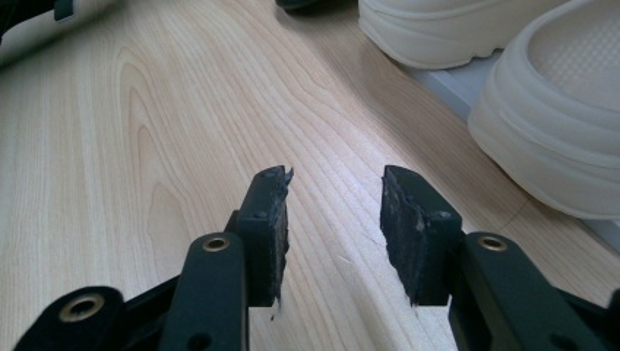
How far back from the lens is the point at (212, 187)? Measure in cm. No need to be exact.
The depth is 20 centimetres.
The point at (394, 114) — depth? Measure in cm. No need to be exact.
Close to 20 centimetres.
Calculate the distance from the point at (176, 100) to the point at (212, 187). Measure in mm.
It comes to 93 millimetres.
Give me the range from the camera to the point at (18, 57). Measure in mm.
About 321 millimetres from the camera.
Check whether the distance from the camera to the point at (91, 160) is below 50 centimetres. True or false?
true
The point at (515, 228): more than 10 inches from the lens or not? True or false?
false
